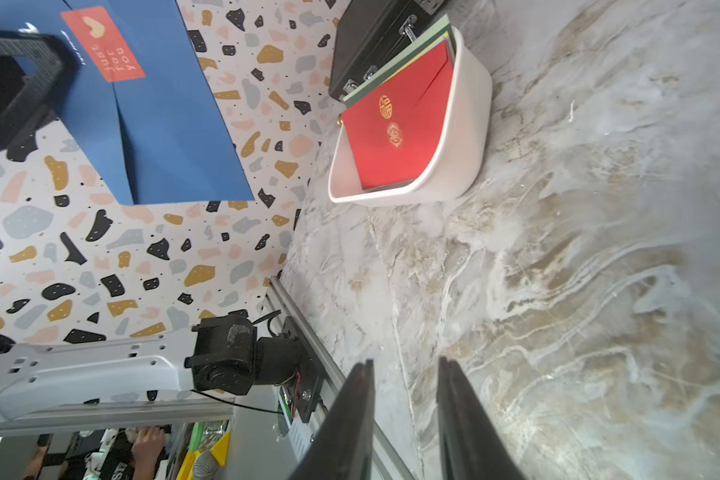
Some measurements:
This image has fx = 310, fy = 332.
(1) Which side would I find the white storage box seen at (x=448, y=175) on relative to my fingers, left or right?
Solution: The lateral correction needed for the white storage box seen at (x=448, y=175) is to the right.
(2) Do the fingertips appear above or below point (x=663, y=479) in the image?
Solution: In the image, the fingertips are above point (x=663, y=479).
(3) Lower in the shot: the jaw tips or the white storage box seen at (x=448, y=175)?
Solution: The jaw tips are lower in the shot.
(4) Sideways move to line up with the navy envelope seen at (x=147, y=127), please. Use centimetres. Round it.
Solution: Measured left/right from the fingertips, the navy envelope seen at (x=147, y=127) sits 17 cm left.
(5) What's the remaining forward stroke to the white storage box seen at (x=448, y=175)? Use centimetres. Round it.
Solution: The forward offset of the white storage box seen at (x=448, y=175) from the gripper's fingertips along the gripper's axis is 19 cm.
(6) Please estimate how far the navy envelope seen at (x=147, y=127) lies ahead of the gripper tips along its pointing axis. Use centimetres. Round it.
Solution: Ignoring sideways offset, the navy envelope seen at (x=147, y=127) is ahead of the fingertips along the gripper's pointing direction by 14 cm.
